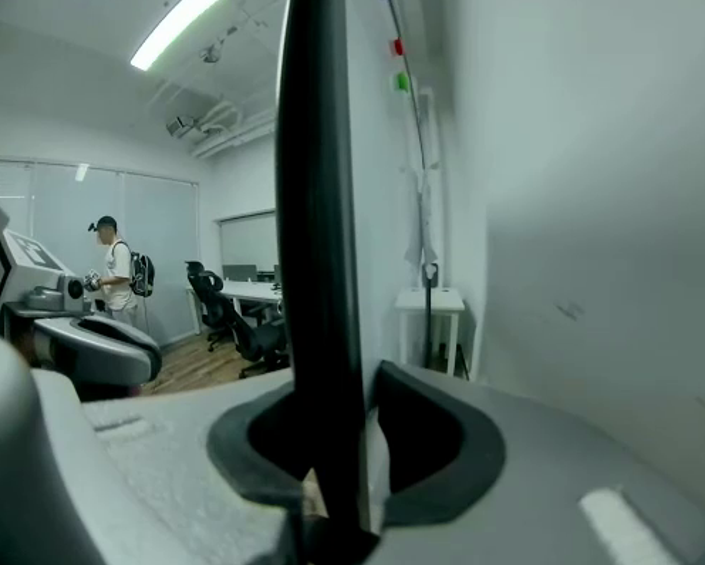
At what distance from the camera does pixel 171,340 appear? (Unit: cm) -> Approx. 282.9 centimetres
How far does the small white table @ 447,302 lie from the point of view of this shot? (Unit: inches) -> Approx. 67.9 inches
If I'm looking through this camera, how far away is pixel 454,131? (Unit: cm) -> Approx. 186.8 centimetres
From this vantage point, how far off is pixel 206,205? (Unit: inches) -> Approx. 127.2 inches
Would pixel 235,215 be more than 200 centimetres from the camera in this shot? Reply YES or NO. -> YES
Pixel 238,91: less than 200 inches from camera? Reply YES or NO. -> YES
